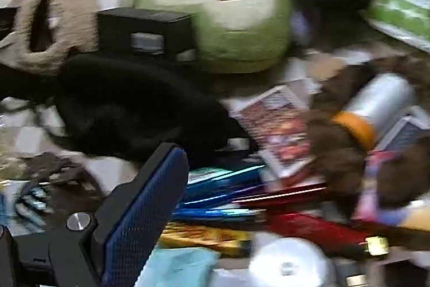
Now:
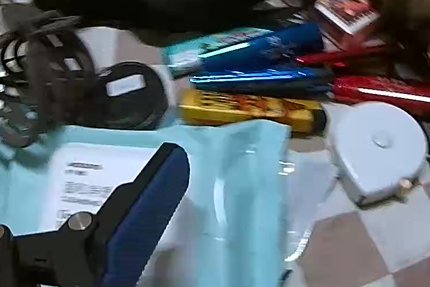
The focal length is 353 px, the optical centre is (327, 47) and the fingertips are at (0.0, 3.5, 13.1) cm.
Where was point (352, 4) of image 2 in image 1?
[293, 148]
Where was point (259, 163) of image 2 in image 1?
[189, 277]
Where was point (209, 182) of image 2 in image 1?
[154, 285]
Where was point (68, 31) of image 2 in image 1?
[79, 172]
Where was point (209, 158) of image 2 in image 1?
[157, 269]
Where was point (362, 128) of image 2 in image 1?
[274, 258]
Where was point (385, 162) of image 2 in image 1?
[285, 286]
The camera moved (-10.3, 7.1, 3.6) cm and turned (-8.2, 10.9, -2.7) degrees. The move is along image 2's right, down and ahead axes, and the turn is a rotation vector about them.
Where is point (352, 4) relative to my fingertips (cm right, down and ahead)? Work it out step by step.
In image 1: (293, 148)
Lens distortion: small
Without the rotation = (293, 148) rotated by (8.2, -10.9, 2.7) degrees = (221, 94)
Parallax in x = 221 - 352 = -131 px
Pixels from centre = 221 - 327 = -106 px
Depth = (focal length × move right - pixels from centre × move ahead) / parallax = (353 × (-10.3) - (-106) × 3.6) / (-131) = (-3635.9 - (-381.6)) / (-131) = -3254.3 / (-131) = 24.8 cm
Right of the camera = (x - centre x) × depth / focal length = (352 - 327) × 24.8 / 353 = 1.8 cm
Down from the camera = (y - centre y) × depth / focal length = (4 - 47) × 24.8 / 353 = -3.0 cm
Offset = (right, down, depth) - fingertips = (1.8, -3.0, 24.8) - (0.0, 3.5, 13.1) = (1.8, -6.5, 11.7) cm
Between the fingers? no
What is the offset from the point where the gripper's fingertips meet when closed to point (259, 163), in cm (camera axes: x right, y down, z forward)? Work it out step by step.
In image 1: (189, 277)
Lens distortion: too large to triangulate
Depth by eye ≈ 14.8 cm
Right of the camera ≈ -3.0 cm
Down from the camera ≈ 5.1 cm
Offset = (right, down, depth) - fingertips = (-3.0, 5.1, 14.8) - (0.0, 3.5, 13.1) = (-3.0, 1.6, 1.7) cm
Between the fingers? no
